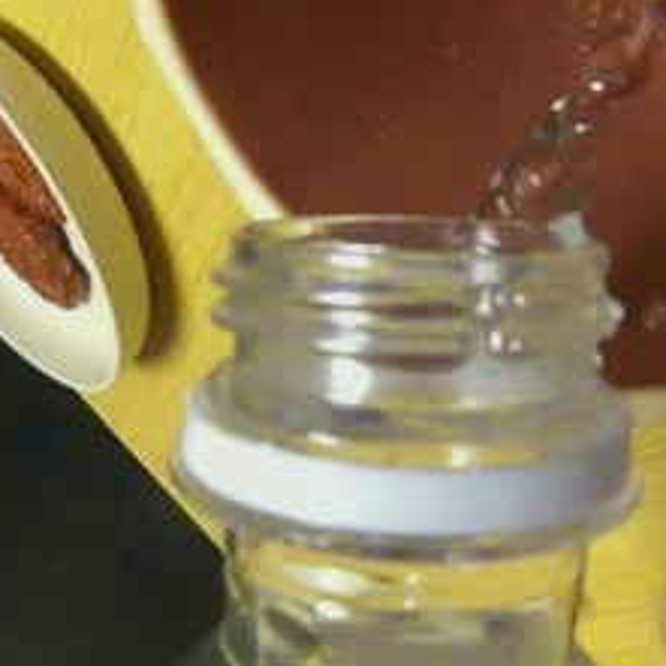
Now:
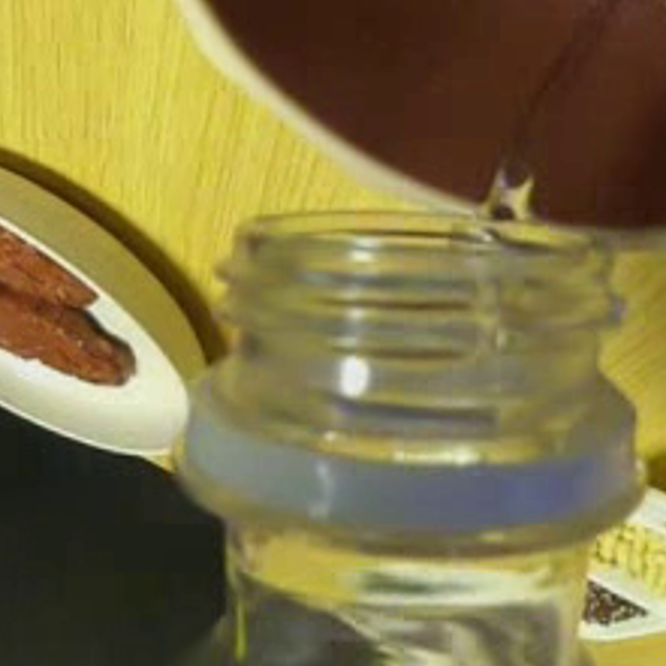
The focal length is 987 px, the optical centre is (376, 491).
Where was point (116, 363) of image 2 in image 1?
[70, 286]
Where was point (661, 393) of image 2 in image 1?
hidden
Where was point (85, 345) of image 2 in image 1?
[49, 259]
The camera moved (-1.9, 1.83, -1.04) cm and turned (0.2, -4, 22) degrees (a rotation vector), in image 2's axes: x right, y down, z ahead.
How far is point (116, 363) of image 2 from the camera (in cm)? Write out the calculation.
In image 1: (70, 286)
Lens distortion: too large to triangulate
Depth by eye ≈ 42.6 cm
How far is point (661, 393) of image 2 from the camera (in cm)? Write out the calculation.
In image 1: hidden, so can't triangulate
Depth by eye ≈ 29.7 cm
